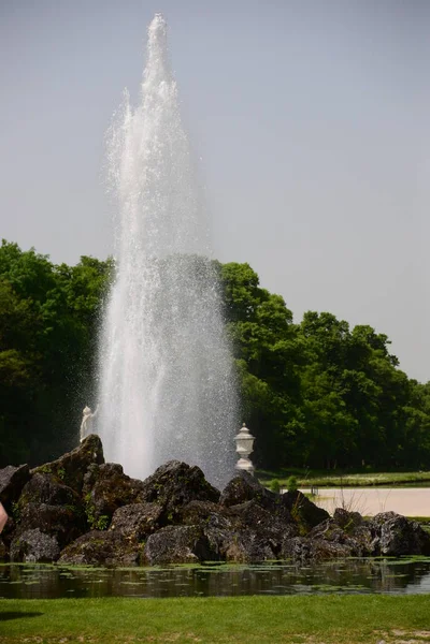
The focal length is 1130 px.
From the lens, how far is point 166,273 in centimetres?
3834

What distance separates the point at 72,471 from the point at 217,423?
28406 millimetres

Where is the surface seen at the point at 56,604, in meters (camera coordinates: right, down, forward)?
(-2.14, 3.82, 15.30)

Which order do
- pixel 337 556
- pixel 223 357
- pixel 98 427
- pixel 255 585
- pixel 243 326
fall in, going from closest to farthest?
1. pixel 255 585
2. pixel 337 556
3. pixel 98 427
4. pixel 223 357
5. pixel 243 326

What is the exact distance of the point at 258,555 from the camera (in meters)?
22.5

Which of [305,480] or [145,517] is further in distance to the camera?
[305,480]

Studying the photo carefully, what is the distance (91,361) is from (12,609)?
52004mm

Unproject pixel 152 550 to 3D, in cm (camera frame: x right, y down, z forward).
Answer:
(-123, 445, 2209)

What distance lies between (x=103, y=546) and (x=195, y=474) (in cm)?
363

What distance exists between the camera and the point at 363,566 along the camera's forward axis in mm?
21203

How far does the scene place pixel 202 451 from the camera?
131 ft

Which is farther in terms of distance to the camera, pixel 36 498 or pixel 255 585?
pixel 36 498

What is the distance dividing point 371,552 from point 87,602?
31.1 feet

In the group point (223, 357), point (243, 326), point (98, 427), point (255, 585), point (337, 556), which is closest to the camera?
point (255, 585)

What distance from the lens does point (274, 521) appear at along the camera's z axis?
2430 centimetres

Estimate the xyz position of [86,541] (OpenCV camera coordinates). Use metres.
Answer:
(-2.60, 4.45, 22.95)

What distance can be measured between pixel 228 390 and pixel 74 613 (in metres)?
47.9

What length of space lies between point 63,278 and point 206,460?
128 feet

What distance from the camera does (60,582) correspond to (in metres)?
18.7

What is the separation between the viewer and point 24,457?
6006 centimetres

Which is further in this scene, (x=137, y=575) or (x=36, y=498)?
(x=36, y=498)

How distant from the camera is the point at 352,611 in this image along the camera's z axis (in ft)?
47.7

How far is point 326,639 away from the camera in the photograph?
1301 centimetres
